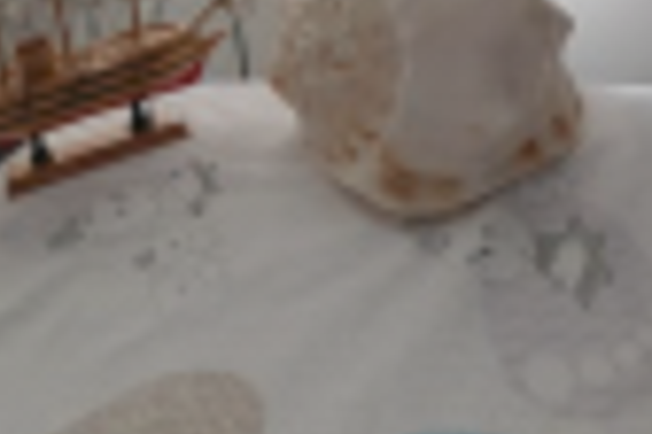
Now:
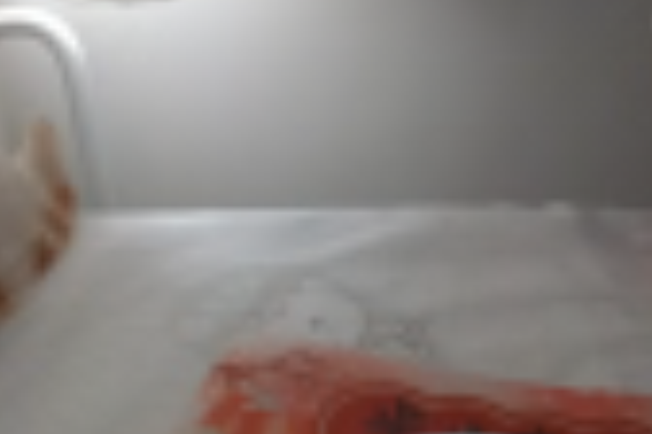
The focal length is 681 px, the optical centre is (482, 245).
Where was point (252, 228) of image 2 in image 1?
out of view
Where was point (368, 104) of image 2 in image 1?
out of view
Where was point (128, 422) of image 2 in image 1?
out of view
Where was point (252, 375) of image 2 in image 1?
out of view
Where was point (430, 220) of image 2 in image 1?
out of view
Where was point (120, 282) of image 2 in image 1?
out of view
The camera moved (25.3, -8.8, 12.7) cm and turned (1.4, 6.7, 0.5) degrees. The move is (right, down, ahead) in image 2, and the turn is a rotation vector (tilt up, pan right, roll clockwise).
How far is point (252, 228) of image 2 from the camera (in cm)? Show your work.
Match in image 1: out of view, so can't triangulate
Estimated depth ~ 36.3 cm
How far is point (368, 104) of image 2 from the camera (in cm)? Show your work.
Match in image 1: out of view, so can't triangulate
Estimated depth ~ 57.6 cm
